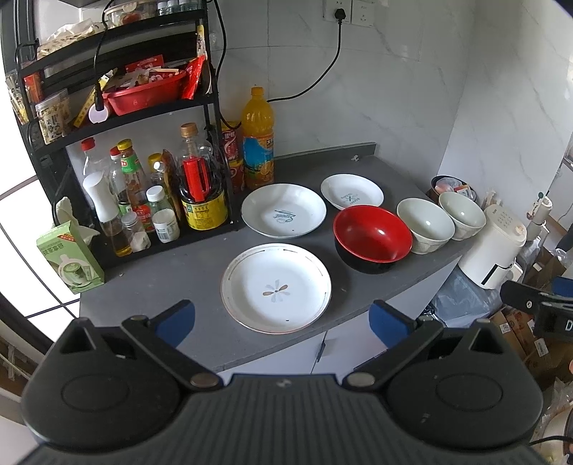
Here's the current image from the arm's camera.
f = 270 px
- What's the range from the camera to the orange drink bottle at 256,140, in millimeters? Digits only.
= 619
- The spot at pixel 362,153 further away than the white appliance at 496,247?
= yes
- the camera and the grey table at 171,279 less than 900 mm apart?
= yes
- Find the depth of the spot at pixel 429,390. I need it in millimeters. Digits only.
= 50
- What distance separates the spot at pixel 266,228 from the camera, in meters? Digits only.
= 0.620
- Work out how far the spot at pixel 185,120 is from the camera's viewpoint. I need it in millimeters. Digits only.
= 583
